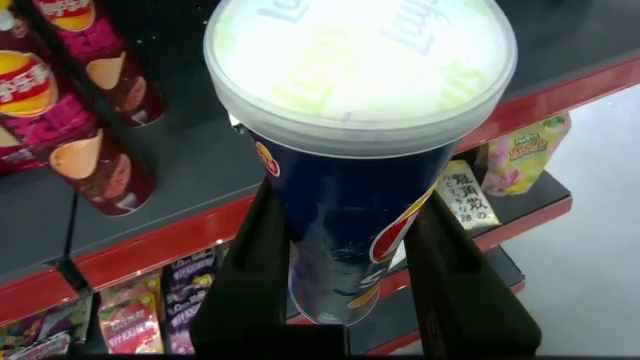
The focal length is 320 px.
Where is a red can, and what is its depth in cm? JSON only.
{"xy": [76, 18], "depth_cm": 33.6}
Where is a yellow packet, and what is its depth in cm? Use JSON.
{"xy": [521, 151], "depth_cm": 70.4}
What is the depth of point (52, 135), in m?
0.255
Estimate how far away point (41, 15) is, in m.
0.349
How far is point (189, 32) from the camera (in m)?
0.489
